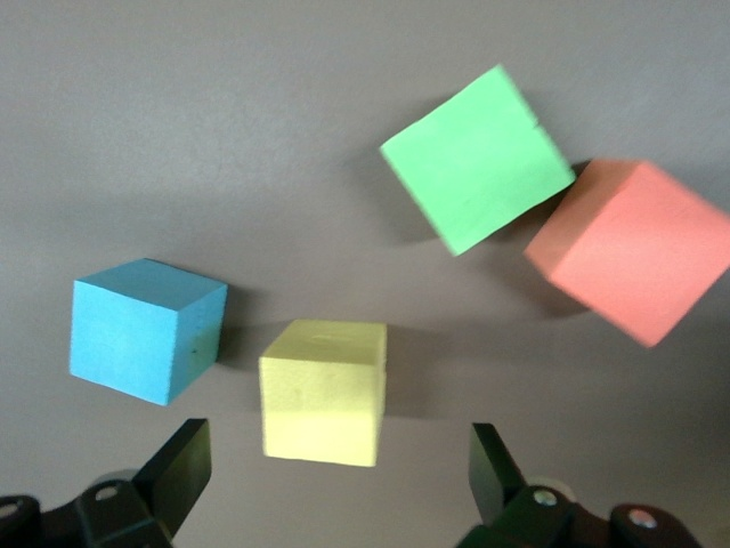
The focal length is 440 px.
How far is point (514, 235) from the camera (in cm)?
25.4
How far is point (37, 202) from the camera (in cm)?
28.7
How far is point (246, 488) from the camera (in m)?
0.323
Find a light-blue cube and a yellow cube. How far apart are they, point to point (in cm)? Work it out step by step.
Light-blue cube: pixel (148, 316), depth ≈ 23.3 cm
Yellow cube: pixel (323, 370), depth ≈ 22.2 cm
Difference across the image ≈ 9.7 cm
Depth difference = 23.3 - 22.2 = 1.1 cm
Straight-line distance = √(difference across the image² + depth difference²) = √(9.7² + 1.1²) = 9.8 cm
